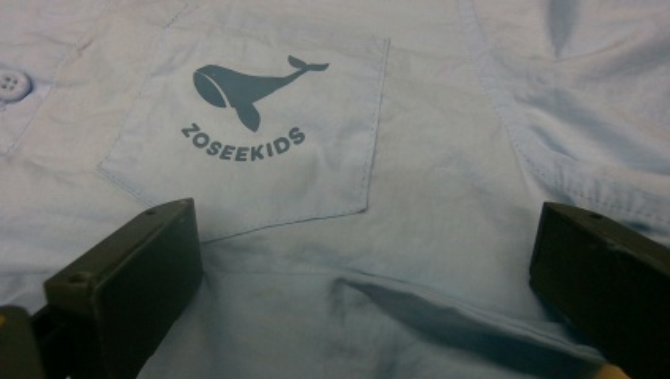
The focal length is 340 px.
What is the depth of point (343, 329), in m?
0.081
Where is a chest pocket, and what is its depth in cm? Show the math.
Location: (247, 136)
Endpoints: (131, 110), (373, 150)
Span in pixels = sqrt((373 - 131)^2 + (150 - 110)^2) = 245 px
Physical span: about 8.7 cm
Depth = focal length * physical span / span in pixels = 340 * 8.7 / 245 = 12.1 cm
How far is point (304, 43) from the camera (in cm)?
13.6
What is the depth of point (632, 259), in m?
0.061
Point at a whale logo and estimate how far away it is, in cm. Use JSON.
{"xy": [229, 89], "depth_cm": 12.6}
